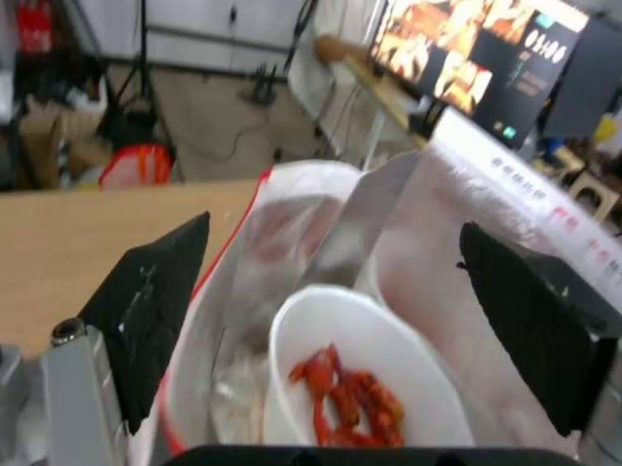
straight-line distance pixel (404, 52) to pixel (61, 312) (inches) = 47.1
depth to pixel (456, 35) (inches) = 45.7
farther one between pixel (61, 312) and pixel (430, 168) = pixel (61, 312)
depth reading for pixel (491, 263) (inches) = 4.1
farther-by pixel (531, 230) vs pixel (601, 456) (inches) = 9.6
measured depth of pixel (404, 52) (inches) = 48.0
distance pixel (531, 230) to pixel (601, 456) (inches) = 11.4
